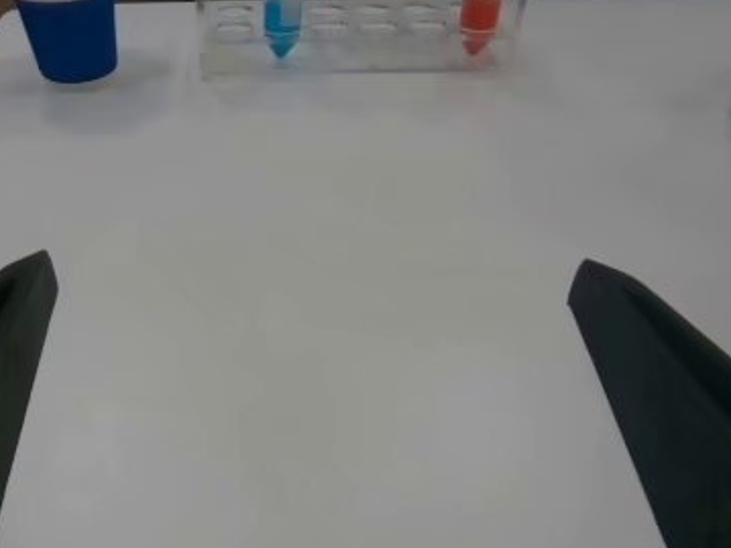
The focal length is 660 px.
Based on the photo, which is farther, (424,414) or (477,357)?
(477,357)

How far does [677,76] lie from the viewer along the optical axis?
555 millimetres

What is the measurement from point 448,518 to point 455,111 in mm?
318

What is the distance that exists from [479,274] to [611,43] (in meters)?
0.340

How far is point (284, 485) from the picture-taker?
9.82 inches

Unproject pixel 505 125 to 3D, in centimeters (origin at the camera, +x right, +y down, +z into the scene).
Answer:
(9.3, -10.1, 47.8)

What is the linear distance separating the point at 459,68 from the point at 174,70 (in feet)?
0.731

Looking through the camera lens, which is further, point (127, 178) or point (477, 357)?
point (127, 178)

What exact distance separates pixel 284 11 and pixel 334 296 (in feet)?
0.833

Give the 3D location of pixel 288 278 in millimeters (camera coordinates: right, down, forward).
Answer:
(-41, 2, 339)

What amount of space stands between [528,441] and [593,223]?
16.5cm

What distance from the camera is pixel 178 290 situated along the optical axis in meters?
0.324

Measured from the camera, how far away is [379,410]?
0.283m

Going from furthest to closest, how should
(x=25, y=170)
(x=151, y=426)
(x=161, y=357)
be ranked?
(x=25, y=170) → (x=161, y=357) → (x=151, y=426)

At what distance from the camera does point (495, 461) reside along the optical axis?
0.270m

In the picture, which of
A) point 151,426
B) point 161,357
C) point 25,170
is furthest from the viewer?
point 25,170

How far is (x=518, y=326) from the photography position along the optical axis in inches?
12.93

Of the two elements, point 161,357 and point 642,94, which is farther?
point 642,94

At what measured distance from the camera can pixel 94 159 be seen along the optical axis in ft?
1.326

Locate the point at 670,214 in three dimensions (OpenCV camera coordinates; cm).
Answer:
(17.2, -3.3, 41.2)

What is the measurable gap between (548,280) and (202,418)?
192 mm

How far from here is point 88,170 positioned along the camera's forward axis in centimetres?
39.6

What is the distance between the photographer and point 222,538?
0.230 metres
